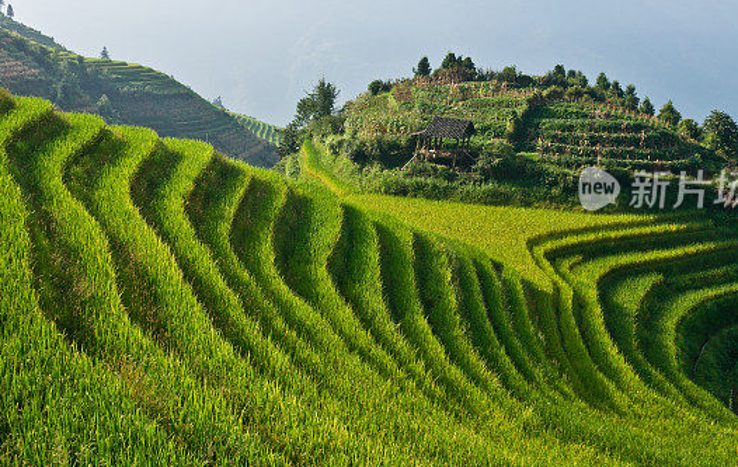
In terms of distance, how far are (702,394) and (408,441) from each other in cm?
1681

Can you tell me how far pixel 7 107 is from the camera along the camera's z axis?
38.8ft

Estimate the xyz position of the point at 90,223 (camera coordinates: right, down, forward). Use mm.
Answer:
(-4389, -160, 7446)

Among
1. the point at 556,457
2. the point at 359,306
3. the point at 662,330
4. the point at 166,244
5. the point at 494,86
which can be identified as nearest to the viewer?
the point at 556,457

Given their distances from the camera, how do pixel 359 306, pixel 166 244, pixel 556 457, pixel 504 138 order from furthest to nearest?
1. pixel 504 138
2. pixel 359 306
3. pixel 166 244
4. pixel 556 457

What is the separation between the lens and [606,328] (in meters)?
19.9

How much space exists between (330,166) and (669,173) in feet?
73.4

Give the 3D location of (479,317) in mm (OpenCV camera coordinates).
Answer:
(2950, 2239, 14100)

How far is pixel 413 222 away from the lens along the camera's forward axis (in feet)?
85.3

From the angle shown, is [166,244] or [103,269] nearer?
[103,269]

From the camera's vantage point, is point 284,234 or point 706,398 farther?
point 706,398

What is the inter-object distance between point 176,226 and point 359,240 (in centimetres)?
703

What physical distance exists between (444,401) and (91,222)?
606cm

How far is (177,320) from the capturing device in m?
6.14

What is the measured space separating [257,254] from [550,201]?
22.7 meters

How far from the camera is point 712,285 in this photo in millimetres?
26491

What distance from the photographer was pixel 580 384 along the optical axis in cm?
1443

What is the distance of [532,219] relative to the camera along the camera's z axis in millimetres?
27762

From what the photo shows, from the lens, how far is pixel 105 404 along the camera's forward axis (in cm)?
375

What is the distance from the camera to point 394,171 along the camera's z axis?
33.1m

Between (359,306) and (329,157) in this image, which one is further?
(329,157)

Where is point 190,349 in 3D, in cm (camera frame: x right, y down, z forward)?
(-204, 130, 558)

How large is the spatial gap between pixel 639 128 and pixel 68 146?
1383 inches
